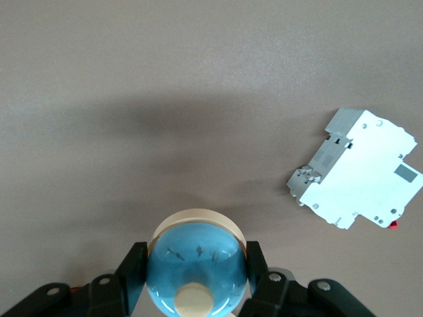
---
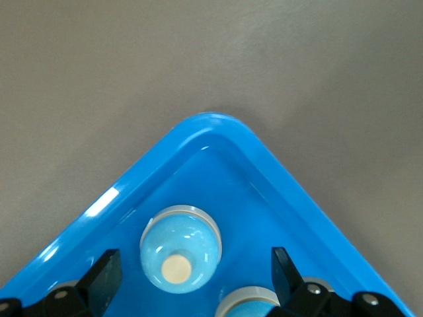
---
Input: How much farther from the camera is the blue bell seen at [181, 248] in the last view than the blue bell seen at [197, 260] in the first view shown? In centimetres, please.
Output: 4.8 cm
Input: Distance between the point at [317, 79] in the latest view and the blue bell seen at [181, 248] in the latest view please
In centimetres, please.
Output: 16.9 cm
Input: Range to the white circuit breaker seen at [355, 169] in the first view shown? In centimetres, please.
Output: 17.0 cm
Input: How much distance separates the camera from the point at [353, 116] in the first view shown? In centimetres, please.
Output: 16.8 cm
